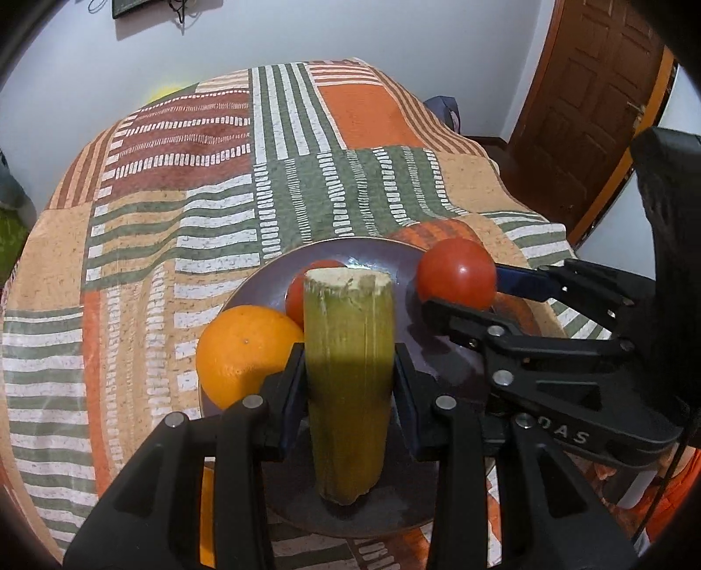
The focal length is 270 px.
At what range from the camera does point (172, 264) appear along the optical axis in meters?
0.18

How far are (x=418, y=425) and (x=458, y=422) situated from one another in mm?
12

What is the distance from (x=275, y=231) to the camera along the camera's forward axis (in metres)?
0.23

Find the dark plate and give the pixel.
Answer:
[333, 256]

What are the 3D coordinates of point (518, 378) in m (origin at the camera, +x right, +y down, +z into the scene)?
(0.054, 0.031, 0.071)

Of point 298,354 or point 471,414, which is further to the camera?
point 298,354

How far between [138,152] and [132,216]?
9.1cm

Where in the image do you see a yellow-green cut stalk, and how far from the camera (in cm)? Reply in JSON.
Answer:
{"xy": [348, 350], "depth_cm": 8.8}

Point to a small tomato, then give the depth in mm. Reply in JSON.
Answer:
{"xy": [295, 296], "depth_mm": 146}

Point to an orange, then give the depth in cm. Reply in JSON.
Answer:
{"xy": [243, 355], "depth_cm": 11.5}

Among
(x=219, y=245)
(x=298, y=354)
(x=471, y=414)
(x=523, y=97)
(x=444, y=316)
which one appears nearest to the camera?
(x=471, y=414)

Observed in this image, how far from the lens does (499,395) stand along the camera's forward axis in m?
0.07

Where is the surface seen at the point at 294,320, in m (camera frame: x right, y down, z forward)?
(-0.031, 0.021, 0.144)

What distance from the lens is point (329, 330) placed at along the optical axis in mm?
88

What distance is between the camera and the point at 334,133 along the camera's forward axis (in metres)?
0.29

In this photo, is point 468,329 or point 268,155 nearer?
point 468,329

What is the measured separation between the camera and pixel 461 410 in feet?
0.23

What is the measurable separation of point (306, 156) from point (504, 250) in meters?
0.23

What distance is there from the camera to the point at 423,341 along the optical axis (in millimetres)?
164

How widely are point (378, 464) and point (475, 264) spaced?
0.11 metres

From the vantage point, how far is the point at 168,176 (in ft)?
0.73
